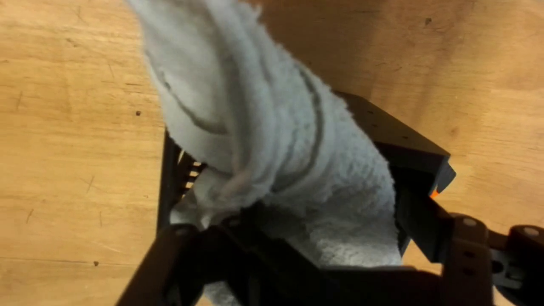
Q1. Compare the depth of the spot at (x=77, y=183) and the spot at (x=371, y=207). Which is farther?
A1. The spot at (x=77, y=183)

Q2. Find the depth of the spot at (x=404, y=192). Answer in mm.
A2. 158 millimeters

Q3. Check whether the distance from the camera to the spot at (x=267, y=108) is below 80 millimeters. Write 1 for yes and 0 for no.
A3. 0

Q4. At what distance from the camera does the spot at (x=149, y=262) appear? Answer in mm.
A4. 94 millimeters

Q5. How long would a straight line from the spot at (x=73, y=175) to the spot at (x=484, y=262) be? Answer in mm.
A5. 308 millimeters

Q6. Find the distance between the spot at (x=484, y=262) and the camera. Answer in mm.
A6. 89 millimeters

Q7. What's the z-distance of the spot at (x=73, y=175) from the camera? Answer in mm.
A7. 281 millimeters

